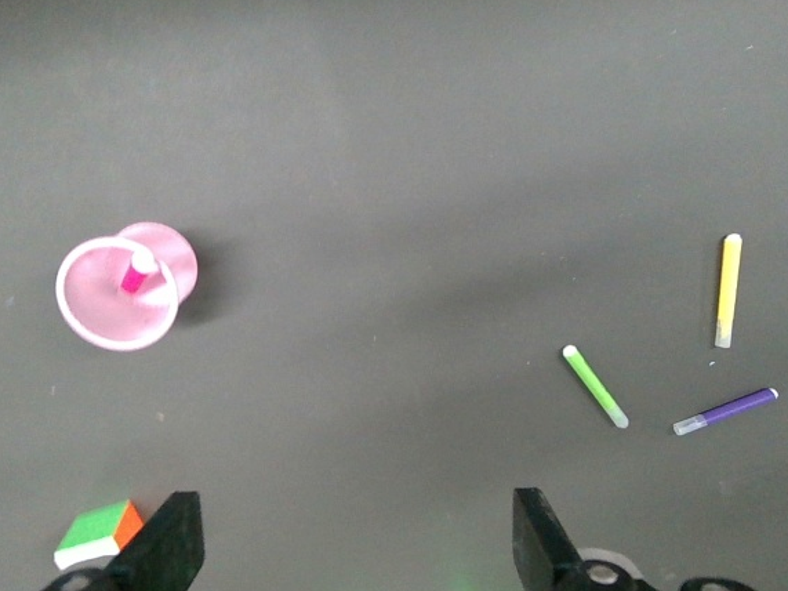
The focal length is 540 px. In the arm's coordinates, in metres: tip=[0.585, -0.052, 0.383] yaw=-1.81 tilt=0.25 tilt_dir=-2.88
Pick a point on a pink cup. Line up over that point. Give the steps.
Pink cup: at (123, 282)
Spot straight below the gripper: (335, 271)
Offset right in the image ≈ -0.191 m
Offset up in the image ≈ 0.004 m
Image right, in the arm's axes = (cos(yaw), sin(yaw)) = (cos(-1.81), sin(-1.81)) = (-0.237, -0.972)
Image up, in the arm's axes = (-sin(yaw), cos(yaw)) = (0.972, -0.237)
Move = offset right * image right + offset up * image up = -0.191 * (-0.237, -0.972) + 0.004 * (0.972, -0.237) = (0.049, 0.185) m
New position = tip + move = (0.585, -0.052) + (0.049, 0.185) = (0.634, 0.133) m
Distance to move = sqrt(0.049^2 + 0.185^2) = 0.191 m
Lined up before the move (within 0.02 m)? 0.191 >= 0.02, so no
